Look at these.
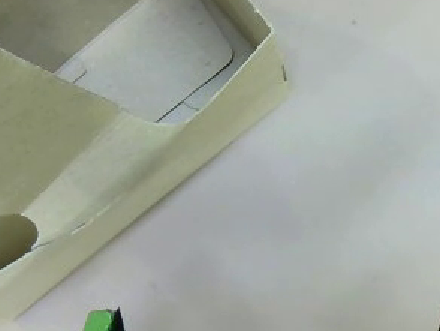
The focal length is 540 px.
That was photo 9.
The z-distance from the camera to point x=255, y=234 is 0.24 m.
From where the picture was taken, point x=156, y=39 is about 0.26 m away.
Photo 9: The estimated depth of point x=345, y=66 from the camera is 0.24 m.
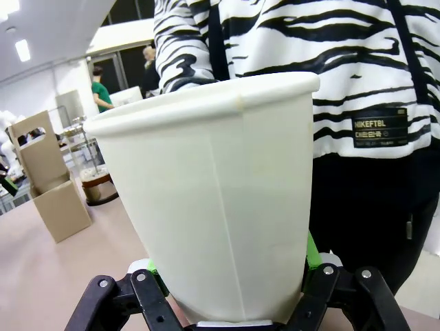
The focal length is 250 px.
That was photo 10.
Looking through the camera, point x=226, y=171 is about 0.07 m away.
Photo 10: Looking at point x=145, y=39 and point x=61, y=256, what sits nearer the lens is point x=61, y=256.
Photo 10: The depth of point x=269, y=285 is 0.09 m.
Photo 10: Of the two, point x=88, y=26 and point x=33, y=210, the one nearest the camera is point x=33, y=210.
